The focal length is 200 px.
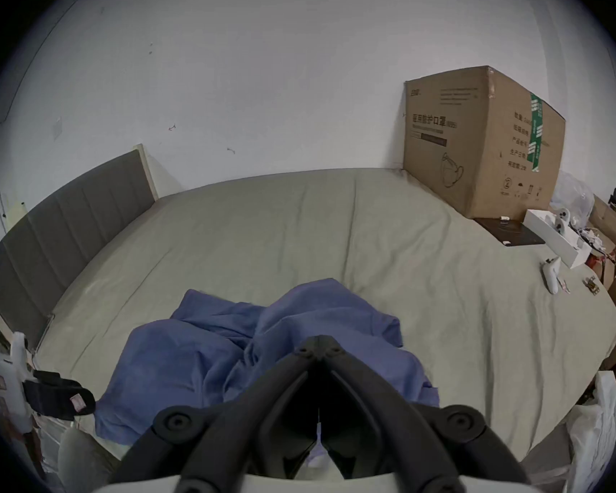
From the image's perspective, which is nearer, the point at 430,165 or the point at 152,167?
the point at 430,165

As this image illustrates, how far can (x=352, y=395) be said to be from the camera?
0.195 feet

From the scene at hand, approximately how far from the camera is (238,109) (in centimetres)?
84.6

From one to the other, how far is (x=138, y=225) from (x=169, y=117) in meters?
0.626

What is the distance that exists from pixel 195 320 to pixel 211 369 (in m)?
0.103

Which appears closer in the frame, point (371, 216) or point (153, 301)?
point (153, 301)

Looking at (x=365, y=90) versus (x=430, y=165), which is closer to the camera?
(x=430, y=165)

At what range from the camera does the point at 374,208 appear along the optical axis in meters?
0.584

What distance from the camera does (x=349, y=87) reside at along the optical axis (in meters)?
0.794

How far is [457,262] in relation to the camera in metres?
0.359

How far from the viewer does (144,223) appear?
0.734 meters

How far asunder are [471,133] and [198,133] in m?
1.212

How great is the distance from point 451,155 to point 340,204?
0.454 meters

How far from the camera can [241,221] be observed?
1.939ft

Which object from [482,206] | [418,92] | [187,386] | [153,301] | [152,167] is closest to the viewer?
[187,386]

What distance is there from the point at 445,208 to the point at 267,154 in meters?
0.866

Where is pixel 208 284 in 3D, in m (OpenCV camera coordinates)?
(-0.201, 0.075, 0.376)

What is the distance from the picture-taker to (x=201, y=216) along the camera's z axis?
26.29 inches

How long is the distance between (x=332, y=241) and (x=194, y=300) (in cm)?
31.6

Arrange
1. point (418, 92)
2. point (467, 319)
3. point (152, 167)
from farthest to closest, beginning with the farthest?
1. point (152, 167)
2. point (418, 92)
3. point (467, 319)

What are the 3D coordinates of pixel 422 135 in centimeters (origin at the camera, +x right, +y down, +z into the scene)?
(50.6, -50.6, 73.8)

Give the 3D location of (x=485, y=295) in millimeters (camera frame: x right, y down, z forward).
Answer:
(332, 88, 278)

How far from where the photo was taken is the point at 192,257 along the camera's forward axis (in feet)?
1.513
